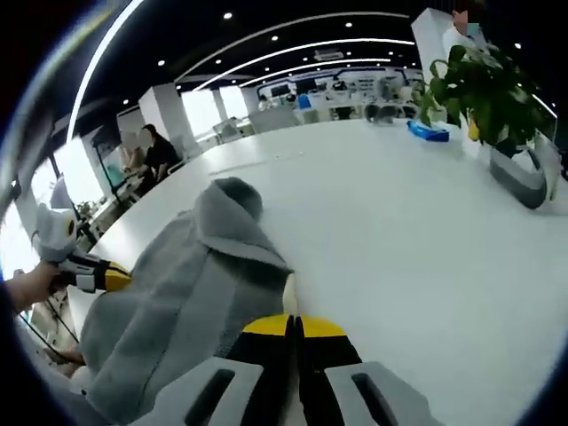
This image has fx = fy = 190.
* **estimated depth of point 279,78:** 5003 millimetres
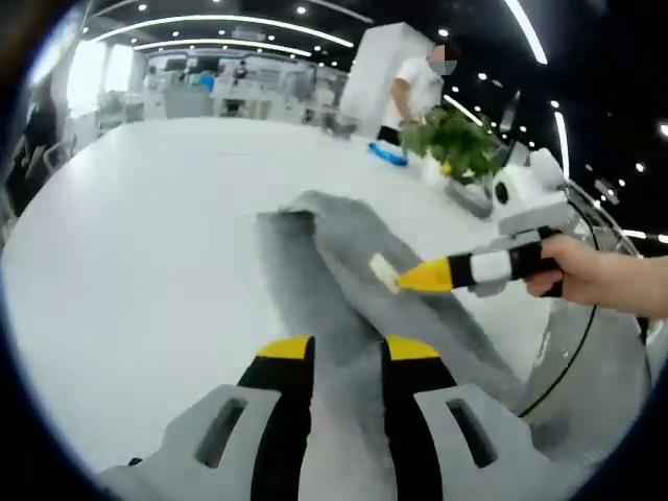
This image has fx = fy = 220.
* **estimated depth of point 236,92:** 2127 millimetres
